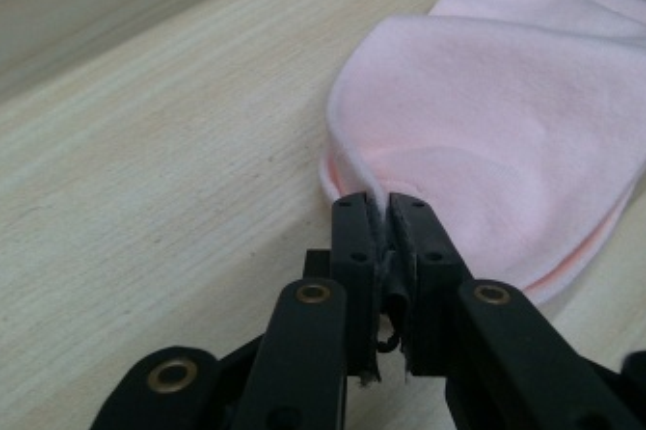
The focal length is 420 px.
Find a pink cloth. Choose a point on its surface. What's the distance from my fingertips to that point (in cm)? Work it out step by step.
Where the fingertips would meet: at (377, 236), depth ≈ 11.4 cm
Pink cloth: at (513, 99), depth ≈ 12.7 cm
Ahead = object depth − fingertip depth = 12.7 − 11.4 = 1.3 cm
Right of the fingertips ≈ 4.3 cm
Down from the fingertips ≈ -4.1 cm
Total distance = √(ahead² + right² + down²) = √(1.3² + 4.3² + (-4.1)²) = 6.1 cm
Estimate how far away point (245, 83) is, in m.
0.13
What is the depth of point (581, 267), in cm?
11.3
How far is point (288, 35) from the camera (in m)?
0.14
